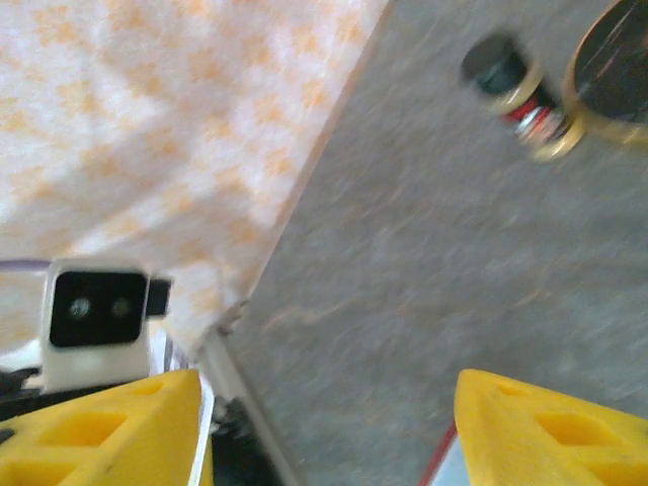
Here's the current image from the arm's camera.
**Question:** How far off is pixel [567, 253] from whoever took this picture?
**Answer:** The camera is 27.2 centimeters from pixel [567, 253].

**Question:** Estimate depth: pixel [536, 251].
**Answer:** Estimated at 29.1 centimeters.

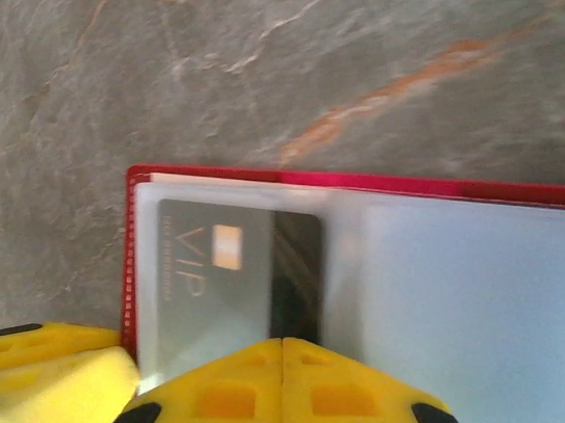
**Question:** How far off is pixel [306, 230] from whoever took this picture?
**Answer:** The camera is 9.3 centimeters from pixel [306, 230].

**Question:** Estimate depth: pixel [176, 206].
**Answer:** Estimated at 11.6 centimeters.

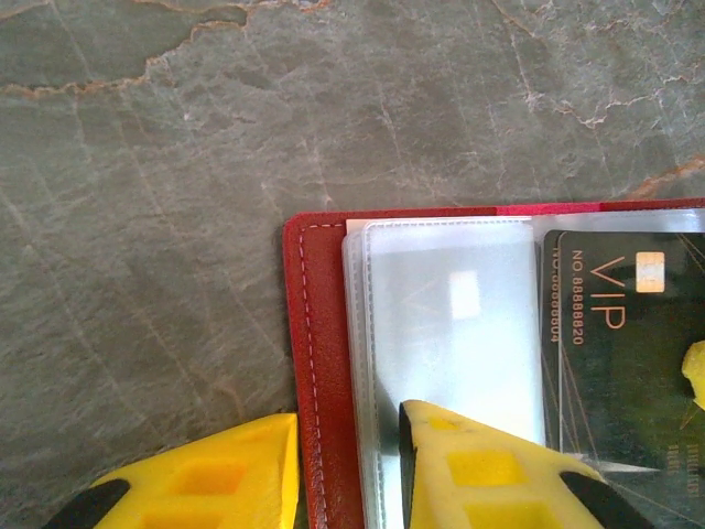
**Question:** How far off is pixel [548, 51] from whoever took this picture?
**Answer:** The camera is 13.2 centimeters from pixel [548, 51].

**Question:** Estimate depth: pixel [470, 84].
**Answer:** Estimated at 11.9 centimeters.

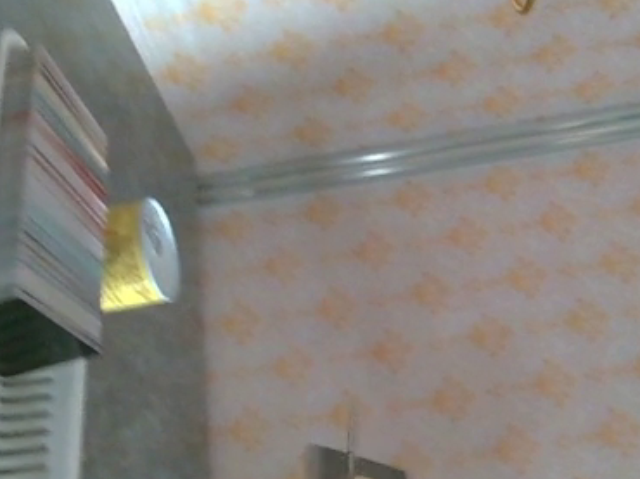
**Question:** How far off is pixel [127, 289] from whoever took this picture?
**Answer:** The camera is 47.0 centimeters from pixel [127, 289].

**Question:** Estimate depth: pixel [376, 301].
**Answer:** Estimated at 86.9 centimeters.

